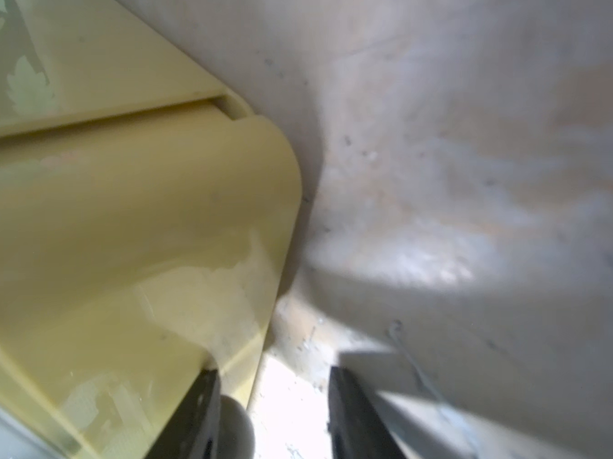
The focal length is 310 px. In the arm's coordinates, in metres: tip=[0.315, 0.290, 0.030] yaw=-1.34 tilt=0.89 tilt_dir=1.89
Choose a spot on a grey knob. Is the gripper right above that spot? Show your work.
Grey knob: at (235, 438)
Spot straight below the gripper: (310, 350)
Error right in the picture ≈ -0.001 m
Error up in the picture ≈ -0.015 m
Picture right, in the arm's axes = (cos(yaw), sin(yaw)) = (cos(-1.34), sin(-1.34)) = (0.229, -0.973)
Picture up, in the arm's axes = (-sin(yaw), cos(yaw)) = (0.973, 0.229)
Move = error right × picture right + error up × picture up = -0.001 × (0.229, -0.973) + (-0.015) × (0.973, 0.229) = (-0.015, -0.002) m
New position = tip + move = (0.315, 0.290) + (-0.015, -0.002) = (0.300, 0.288) m
Distance to move = √((-0.015)² + (-0.002)²) = 0.015 m
Lined up (within 0.02 m)? 0.015 < 0.02, so yes
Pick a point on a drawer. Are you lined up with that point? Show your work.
Drawer: at (98, 230)
Spot straight below the gripper: (310, 350)
Error right in the picture ≈ -0.006 m
Error up in the picture ≈ 0.064 m
Picture right, in the arm's axes = (cos(yaw), sin(yaw)) = (cos(-1.34), sin(-1.34)) = (0.229, -0.973)
Picture up, in the arm's axes = (-sin(yaw), cos(yaw)) = (0.973, 0.229)
Move = error right × picture right + error up × picture up = -0.006 × (0.229, -0.973) + 0.064 × (0.973, 0.229) = (0.061, 0.020) m
New position = tip + move = (0.315, 0.290) + (0.061, 0.020) = (0.376, 0.310) m
Distance to move = √(0.061² + 0.020²) = 0.064 m
Lined up (within 0.02 m)? 0.064 ≥ 0.02, so no
